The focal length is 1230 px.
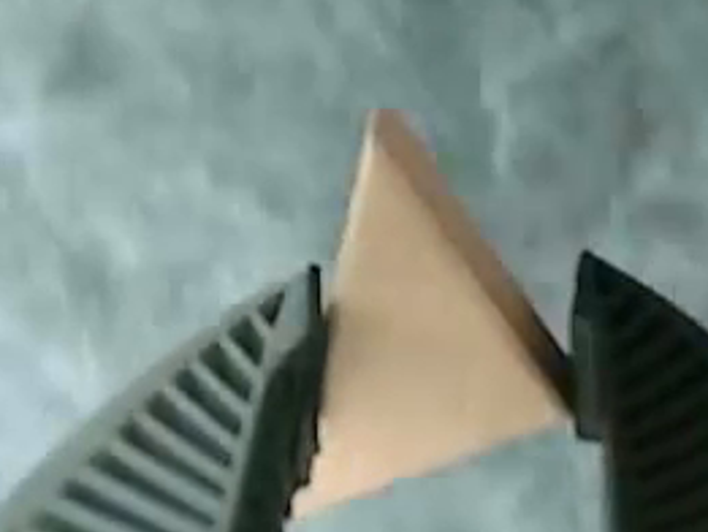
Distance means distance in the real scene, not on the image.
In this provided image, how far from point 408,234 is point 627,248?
36mm

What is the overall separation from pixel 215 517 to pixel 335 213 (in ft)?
0.156

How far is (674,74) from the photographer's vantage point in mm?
124

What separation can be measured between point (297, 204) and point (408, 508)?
0.044 metres

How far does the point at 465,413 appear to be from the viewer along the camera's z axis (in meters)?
0.118

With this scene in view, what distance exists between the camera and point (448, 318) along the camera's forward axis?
0.114m

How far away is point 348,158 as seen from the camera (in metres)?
0.132

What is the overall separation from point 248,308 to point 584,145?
0.131 feet

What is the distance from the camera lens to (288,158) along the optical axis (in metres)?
0.132

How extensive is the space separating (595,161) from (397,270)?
0.030 meters

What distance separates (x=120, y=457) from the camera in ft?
0.329

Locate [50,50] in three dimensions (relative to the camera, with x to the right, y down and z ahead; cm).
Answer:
(-3.1, -2.2, 12.8)

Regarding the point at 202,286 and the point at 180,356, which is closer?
the point at 180,356

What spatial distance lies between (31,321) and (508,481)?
0.195 feet

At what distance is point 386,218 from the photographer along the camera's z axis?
11.0cm

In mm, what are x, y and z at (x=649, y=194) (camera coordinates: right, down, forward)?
(32, -8, 131)

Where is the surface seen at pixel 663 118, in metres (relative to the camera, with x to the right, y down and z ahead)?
(0.032, -0.015, 0.127)

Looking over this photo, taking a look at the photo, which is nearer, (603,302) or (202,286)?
(603,302)

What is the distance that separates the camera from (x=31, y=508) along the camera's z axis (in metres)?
0.096

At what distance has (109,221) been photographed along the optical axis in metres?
0.138
